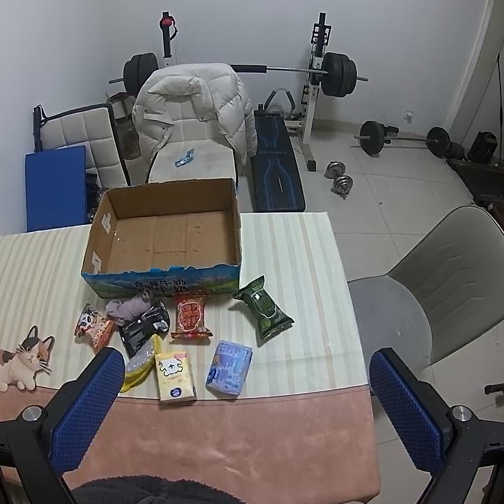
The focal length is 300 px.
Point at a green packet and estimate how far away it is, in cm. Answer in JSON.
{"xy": [271, 321], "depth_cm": 56.8}
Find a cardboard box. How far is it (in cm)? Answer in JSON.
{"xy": [171, 237], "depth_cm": 70.8}
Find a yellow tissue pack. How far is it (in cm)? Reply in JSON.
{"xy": [173, 366], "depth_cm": 50.5}
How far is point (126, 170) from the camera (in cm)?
121.8
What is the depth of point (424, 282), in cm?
89.0
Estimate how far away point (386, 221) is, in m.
1.710
